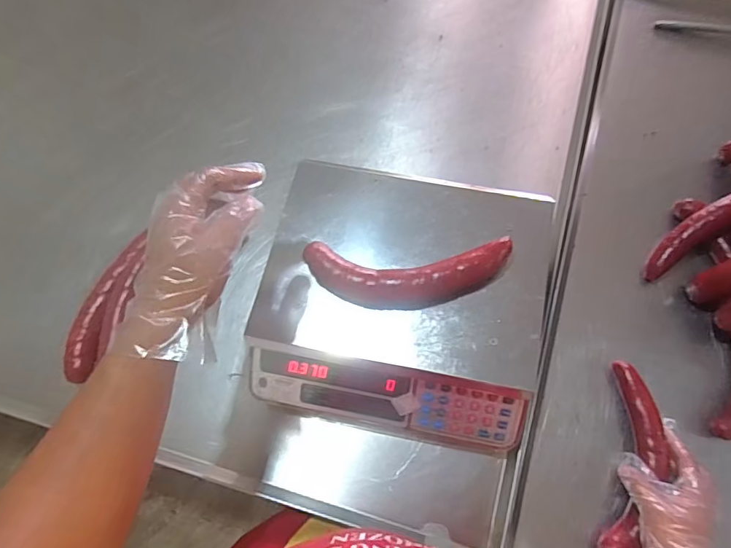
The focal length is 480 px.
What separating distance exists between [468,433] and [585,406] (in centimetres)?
17.6

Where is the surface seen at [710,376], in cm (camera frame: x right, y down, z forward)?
(48.1, 14.3, 63.0)

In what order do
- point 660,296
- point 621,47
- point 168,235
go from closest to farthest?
point 168,235 < point 660,296 < point 621,47

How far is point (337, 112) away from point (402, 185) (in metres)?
0.273

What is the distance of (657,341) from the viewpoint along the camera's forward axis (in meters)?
0.658

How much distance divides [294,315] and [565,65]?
62.4 cm

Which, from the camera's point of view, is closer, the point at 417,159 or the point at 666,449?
the point at 666,449

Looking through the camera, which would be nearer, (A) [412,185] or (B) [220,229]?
(B) [220,229]

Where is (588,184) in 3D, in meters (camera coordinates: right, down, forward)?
(0.355, -0.142, 0.737)

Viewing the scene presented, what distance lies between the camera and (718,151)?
28.12 inches

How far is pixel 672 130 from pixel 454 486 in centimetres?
64.6

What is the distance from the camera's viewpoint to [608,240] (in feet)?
2.287

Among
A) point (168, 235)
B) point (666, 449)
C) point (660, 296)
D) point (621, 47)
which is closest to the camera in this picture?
point (168, 235)

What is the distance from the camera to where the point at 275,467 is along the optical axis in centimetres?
64.4

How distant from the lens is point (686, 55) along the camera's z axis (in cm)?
76.6

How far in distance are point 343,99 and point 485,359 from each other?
1.687 feet

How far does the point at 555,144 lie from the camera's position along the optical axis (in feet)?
2.441

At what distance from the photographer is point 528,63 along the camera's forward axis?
813 millimetres

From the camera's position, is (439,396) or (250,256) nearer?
(439,396)

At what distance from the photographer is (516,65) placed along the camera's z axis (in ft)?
2.674

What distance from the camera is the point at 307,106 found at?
2.713ft

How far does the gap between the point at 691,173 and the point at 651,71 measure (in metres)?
0.194

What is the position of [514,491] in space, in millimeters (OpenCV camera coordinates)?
(188, 274, 591)
